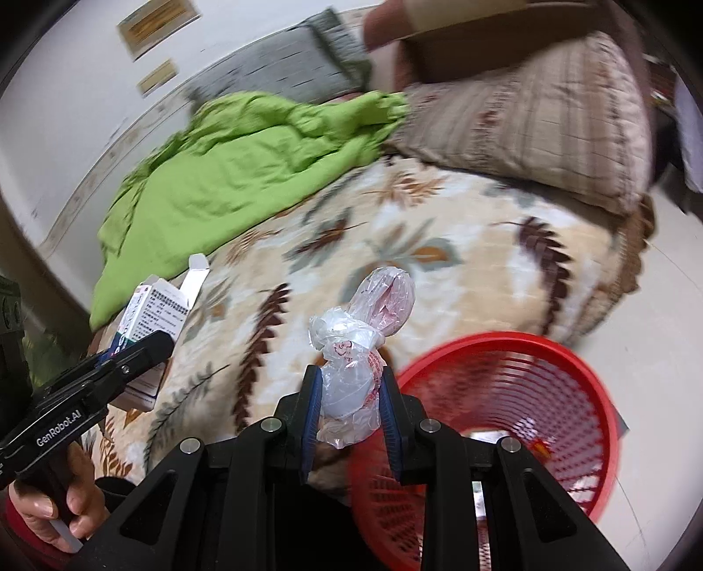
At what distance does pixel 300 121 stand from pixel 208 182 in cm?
32.5

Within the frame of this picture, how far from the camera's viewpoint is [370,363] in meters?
0.11

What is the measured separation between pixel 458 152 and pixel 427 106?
0.23 meters

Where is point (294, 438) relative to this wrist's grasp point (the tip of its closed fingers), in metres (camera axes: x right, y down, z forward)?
(-0.017, 0.005, -0.055)

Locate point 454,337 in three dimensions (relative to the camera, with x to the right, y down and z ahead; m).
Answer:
(0.101, 0.032, 0.237)

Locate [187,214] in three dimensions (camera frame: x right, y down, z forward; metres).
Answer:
(-0.475, -0.267, 0.674)

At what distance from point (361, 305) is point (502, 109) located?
0.46 metres

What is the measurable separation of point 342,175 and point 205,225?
15.85 inches

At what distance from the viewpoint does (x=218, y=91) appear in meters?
0.63

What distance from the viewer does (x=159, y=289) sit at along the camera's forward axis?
145mm

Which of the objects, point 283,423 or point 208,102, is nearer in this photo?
point 283,423

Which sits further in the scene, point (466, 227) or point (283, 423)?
point (466, 227)

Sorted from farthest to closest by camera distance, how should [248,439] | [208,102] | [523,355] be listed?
1. [208,102]
2. [523,355]
3. [248,439]

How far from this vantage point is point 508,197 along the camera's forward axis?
315 millimetres

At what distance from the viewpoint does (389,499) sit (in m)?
0.18

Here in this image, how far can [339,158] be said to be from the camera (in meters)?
0.61

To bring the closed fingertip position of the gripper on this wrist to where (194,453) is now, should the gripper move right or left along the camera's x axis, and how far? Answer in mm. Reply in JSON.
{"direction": "left", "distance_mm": 45}

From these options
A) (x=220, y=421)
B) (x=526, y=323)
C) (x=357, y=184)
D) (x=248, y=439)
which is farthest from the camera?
(x=357, y=184)

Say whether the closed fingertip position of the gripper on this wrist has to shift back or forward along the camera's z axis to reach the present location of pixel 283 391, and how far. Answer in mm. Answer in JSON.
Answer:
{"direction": "forward", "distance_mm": 136}

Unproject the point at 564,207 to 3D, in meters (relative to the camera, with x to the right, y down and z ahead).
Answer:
(0.295, -0.129, 0.259)

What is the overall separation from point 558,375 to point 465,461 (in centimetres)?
18.0

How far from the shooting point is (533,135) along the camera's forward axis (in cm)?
26.0

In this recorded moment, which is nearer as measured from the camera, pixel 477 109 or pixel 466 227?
pixel 466 227

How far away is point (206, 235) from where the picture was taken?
0.65 m

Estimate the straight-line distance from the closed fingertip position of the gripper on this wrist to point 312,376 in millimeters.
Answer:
26

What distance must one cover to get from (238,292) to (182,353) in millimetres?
147

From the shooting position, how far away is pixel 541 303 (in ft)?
0.74
